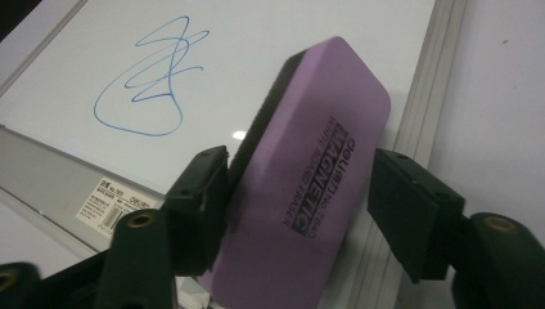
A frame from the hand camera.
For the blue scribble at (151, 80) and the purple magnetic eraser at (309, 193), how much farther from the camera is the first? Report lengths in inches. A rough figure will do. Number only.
6
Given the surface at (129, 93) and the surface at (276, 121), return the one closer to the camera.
surface at (276, 121)
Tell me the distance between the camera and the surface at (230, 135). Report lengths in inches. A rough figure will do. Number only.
7
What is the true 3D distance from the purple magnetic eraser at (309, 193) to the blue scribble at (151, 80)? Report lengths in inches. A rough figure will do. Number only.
8
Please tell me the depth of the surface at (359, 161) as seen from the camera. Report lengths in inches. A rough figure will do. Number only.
5
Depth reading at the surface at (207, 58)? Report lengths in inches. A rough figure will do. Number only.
9
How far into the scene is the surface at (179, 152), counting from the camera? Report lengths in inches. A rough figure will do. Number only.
8
